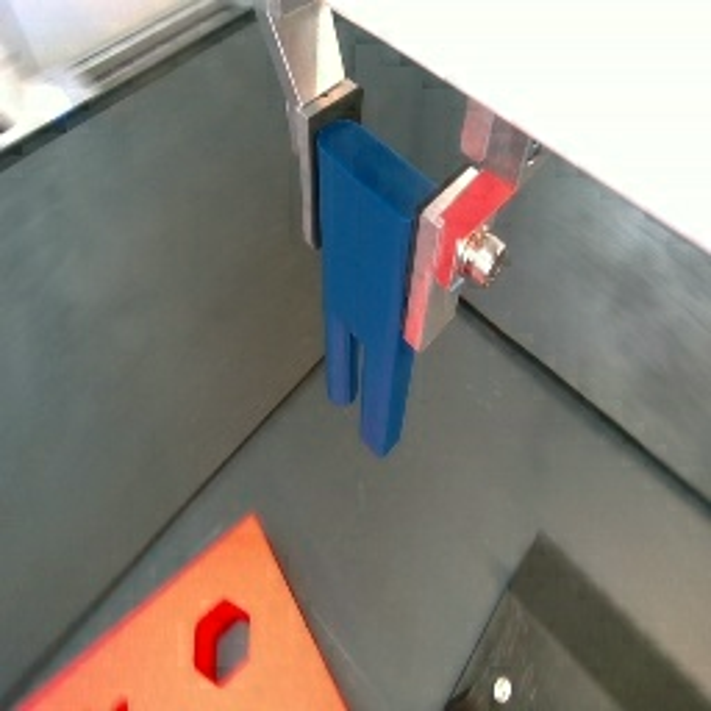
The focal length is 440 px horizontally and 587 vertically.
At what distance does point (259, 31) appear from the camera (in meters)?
0.353

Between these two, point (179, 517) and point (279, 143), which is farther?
point (279, 143)

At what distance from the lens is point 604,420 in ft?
1.225

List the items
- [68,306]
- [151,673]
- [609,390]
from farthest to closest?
[609,390], [68,306], [151,673]

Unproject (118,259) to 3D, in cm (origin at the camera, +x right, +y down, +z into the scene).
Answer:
(-16.1, -5.2, 30.4)

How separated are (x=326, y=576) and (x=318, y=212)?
0.763ft

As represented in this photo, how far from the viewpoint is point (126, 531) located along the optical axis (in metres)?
0.314

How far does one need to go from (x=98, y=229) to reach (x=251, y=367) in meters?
0.133

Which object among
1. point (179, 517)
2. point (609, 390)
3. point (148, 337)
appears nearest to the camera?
point (148, 337)

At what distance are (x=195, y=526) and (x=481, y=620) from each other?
0.219 metres

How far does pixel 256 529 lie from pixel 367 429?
0.438 feet

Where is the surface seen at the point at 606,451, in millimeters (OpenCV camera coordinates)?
(217, 59, 362)

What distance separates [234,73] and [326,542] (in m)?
0.285

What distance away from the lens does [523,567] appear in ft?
0.986

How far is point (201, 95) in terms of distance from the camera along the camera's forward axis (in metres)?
0.330

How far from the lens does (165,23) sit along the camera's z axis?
28.10 inches

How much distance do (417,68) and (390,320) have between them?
0.373 meters

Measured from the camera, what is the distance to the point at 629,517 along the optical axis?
0.336m

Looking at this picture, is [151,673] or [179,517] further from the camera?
[179,517]

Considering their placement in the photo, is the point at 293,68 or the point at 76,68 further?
the point at 76,68

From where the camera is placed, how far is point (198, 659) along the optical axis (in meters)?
0.257

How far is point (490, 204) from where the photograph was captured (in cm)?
10.7

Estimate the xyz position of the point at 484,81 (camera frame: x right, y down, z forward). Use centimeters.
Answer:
(2.4, -3.7, 7.6)
